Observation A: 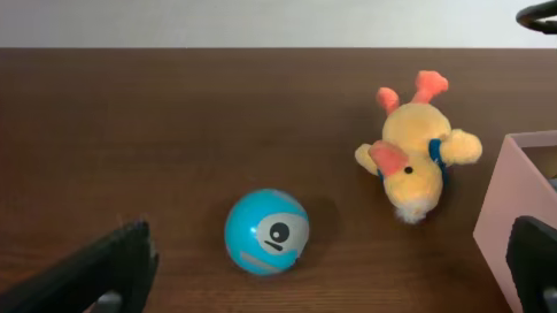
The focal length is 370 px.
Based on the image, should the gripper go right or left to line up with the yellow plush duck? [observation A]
Right

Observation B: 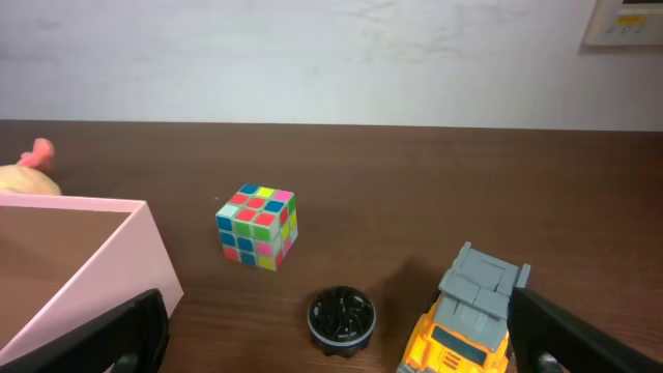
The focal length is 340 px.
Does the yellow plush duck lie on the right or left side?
Left

